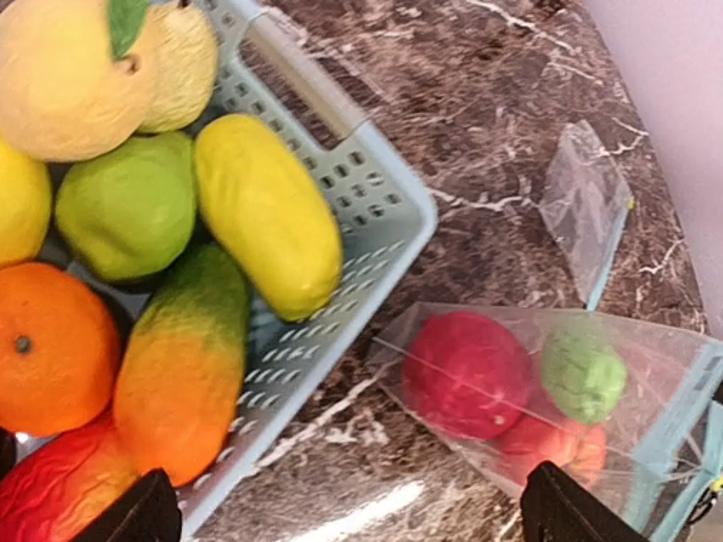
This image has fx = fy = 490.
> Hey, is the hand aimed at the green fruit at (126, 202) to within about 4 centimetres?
no
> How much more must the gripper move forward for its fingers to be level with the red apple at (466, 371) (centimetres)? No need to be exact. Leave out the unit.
13
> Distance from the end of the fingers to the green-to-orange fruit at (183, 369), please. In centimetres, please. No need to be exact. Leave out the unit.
10
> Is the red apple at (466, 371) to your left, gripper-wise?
no
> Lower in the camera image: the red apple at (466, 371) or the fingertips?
the fingertips
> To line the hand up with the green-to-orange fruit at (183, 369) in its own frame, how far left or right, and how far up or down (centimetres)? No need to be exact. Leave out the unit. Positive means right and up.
[-6, -3]
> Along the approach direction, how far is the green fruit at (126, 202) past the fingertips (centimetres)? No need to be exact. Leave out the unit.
12
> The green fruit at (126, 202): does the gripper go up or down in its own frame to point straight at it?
up
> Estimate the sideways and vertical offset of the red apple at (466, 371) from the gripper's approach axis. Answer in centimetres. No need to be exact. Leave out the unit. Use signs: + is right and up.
[6, -7]
